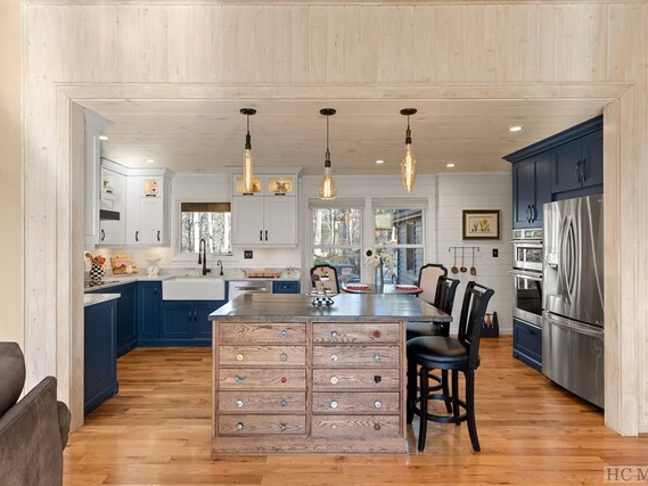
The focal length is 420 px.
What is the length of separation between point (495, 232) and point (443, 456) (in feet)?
14.7

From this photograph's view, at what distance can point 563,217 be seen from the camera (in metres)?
3.74

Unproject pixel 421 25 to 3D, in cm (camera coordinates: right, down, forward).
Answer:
(67, -149, 290)

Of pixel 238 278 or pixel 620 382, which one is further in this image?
pixel 238 278

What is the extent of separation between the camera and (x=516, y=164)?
494 centimetres

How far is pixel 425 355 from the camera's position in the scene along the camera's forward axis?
2.65 m

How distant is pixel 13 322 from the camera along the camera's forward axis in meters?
2.84

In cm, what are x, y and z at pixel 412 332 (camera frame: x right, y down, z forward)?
(68, 69, 327)

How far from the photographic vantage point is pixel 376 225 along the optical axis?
21.8ft

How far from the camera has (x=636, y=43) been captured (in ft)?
9.59

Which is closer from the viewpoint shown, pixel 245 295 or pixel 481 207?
pixel 245 295

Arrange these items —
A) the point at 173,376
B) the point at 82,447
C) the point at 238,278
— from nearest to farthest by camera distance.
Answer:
the point at 82,447 → the point at 173,376 → the point at 238,278

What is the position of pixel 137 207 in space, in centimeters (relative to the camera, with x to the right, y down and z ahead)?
(-262, -49, 584)

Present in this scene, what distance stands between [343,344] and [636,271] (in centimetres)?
207

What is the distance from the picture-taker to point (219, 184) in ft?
20.6

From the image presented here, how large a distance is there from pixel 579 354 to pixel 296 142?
3.25 metres

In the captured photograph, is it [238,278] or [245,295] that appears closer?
[245,295]

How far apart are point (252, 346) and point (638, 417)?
8.66ft

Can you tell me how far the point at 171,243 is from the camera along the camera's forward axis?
6.24 meters

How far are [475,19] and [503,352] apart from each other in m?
3.89

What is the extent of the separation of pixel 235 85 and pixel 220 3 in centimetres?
55

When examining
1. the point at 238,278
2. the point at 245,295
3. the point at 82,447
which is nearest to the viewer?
the point at 82,447

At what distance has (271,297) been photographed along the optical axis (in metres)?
3.38
